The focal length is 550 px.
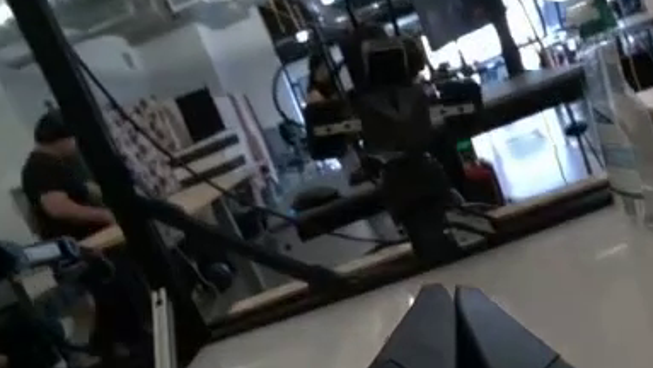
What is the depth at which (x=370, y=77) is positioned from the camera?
608mm

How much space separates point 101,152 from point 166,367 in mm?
276

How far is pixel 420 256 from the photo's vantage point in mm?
752

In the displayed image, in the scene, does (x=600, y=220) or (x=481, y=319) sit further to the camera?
(x=600, y=220)

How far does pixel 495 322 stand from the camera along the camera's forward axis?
8.4 centimetres

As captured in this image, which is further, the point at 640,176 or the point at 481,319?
the point at 640,176

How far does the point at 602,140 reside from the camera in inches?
24.25

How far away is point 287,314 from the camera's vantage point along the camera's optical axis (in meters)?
0.78

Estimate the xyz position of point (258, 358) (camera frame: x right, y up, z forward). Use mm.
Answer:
(-83, -217, 685)

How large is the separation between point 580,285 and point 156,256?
518 mm

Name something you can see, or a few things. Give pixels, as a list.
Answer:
- person (67, 186)

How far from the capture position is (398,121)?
590 millimetres

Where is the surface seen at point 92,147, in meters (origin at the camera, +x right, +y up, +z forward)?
(-0.284, 0.044, 0.717)

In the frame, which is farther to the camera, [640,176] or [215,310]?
[215,310]

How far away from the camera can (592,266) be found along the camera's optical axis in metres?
0.56

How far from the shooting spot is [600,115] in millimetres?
604

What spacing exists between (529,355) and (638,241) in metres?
0.60

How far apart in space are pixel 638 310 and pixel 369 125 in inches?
12.58
